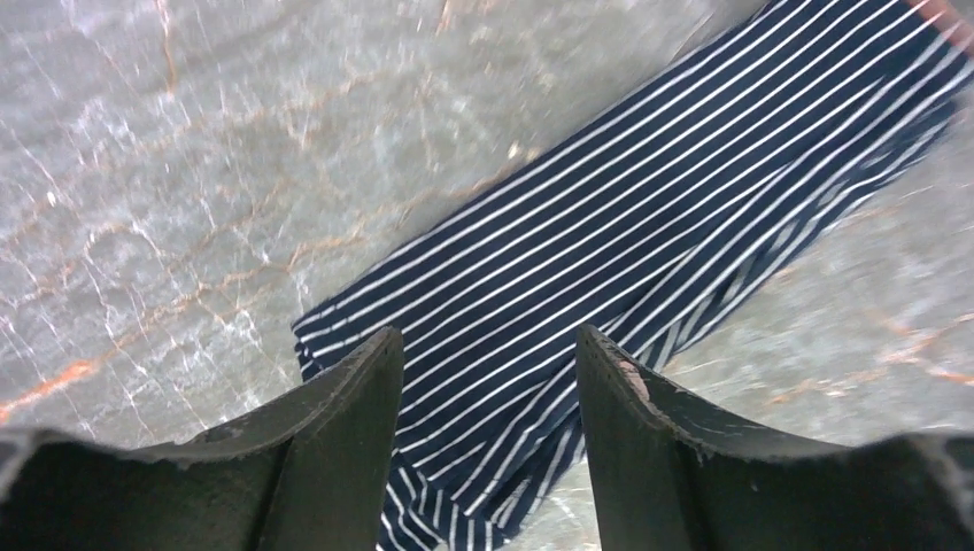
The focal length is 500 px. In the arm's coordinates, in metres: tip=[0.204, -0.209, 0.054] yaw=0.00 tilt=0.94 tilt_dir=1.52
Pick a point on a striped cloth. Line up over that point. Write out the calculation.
Striped cloth: at (638, 230)
Where the gripper would land: (482, 331)
Error right in the image ≈ 0.061 m
Error up in the image ≈ 0.039 m
Image right, in the arm's axes = (cos(yaw), sin(yaw)) = (cos(0.00), sin(0.00)) = (1.000, 0.000)
Image up, in the arm's axes = (-sin(yaw), cos(yaw)) = (0.000, 1.000)
Move = error right × image right + error up × image up = 0.061 × (1.000, 0.000) + 0.039 × (0.000, 1.000) = (0.061, 0.039) m
New position = tip + move = (0.204, -0.209) + (0.061, 0.039) = (0.265, -0.170) m
Length of the move = √(0.061² + 0.039²) = 0.072 m
Lined up before moving (within 0.02 m)? 0.072 ≥ 0.02, so no
